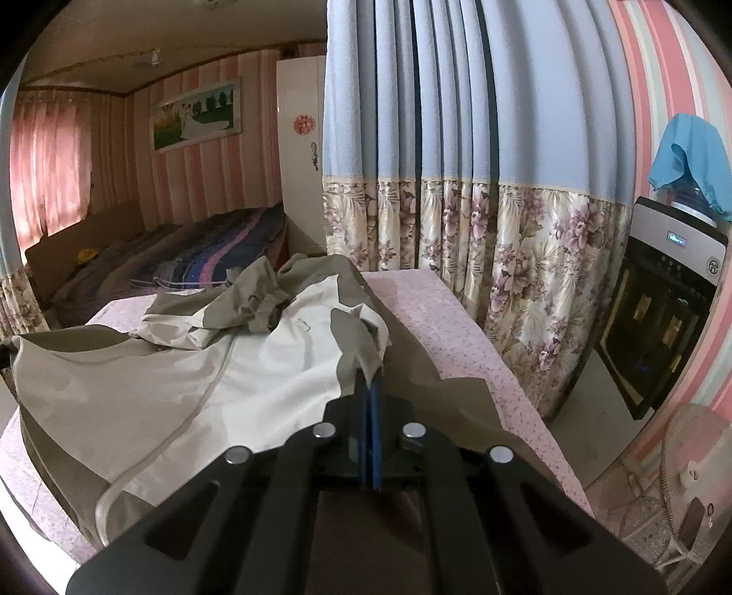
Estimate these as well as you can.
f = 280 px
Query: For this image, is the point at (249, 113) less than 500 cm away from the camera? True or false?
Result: true
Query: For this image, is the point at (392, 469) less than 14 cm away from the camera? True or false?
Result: true
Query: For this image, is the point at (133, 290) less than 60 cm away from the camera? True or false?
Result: false
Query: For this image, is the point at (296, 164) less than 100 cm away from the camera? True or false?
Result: false
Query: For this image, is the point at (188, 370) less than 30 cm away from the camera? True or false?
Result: false
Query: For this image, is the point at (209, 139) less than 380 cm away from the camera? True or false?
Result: true
